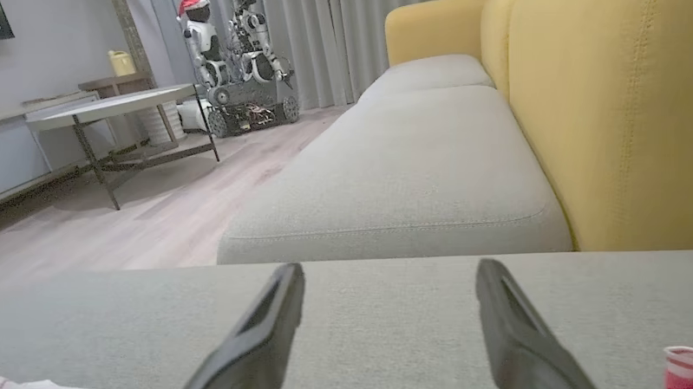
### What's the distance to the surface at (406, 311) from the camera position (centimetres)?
about 34.5 cm

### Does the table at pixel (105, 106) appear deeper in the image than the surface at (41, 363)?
yes

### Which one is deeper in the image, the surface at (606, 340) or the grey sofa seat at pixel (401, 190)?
the grey sofa seat at pixel (401, 190)

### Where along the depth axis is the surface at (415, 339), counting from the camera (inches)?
about 12.1 in

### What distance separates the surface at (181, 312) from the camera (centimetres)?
about 42.3 cm

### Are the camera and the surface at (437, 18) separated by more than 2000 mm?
yes

